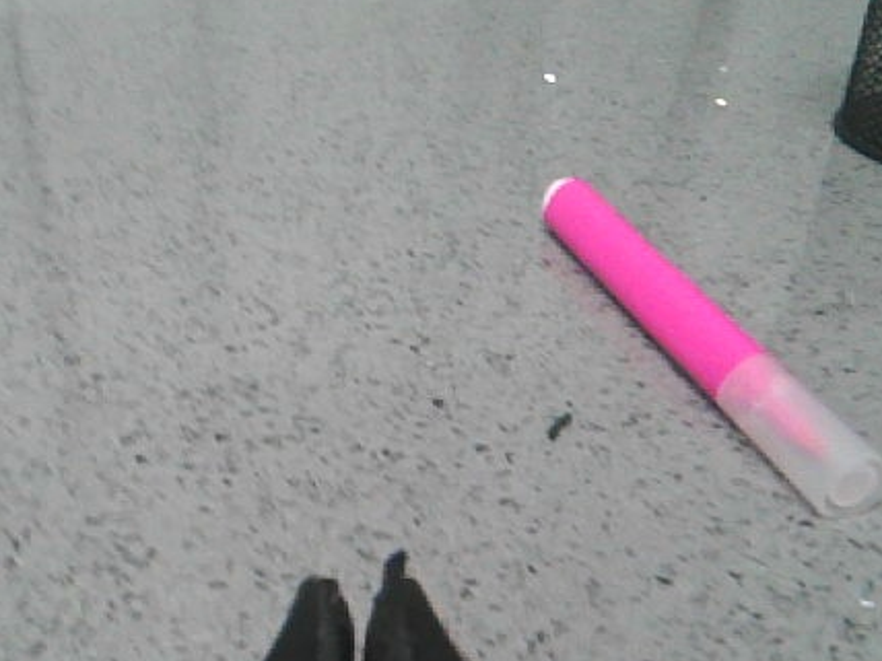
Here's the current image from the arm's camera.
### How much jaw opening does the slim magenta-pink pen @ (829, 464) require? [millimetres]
roughly 15 mm

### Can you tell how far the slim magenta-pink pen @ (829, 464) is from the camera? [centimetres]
roughly 19.4 cm

